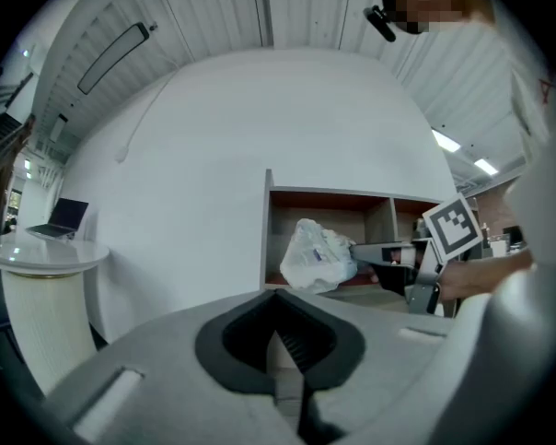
Query: The surface at (314, 145) further away than the surface at (366, 216)?
Result: Yep
Query: Checking: how far is the surface at (265, 259) from my camera right now?
Result: 27.9 centimeters
Query: From where this photo was taken, how far away is the surface at (272, 351)?
Result: 33.0 centimeters
Query: Give me the depth of the surface at (235, 246).
Result: 42.6 centimeters
Query: In this picture, how far from the camera is the surface at (197, 231)?
Result: 44.1 centimeters
Query: How far into the scene is the surface at (193, 227), counting from the camera?
Result: 44.5 centimeters
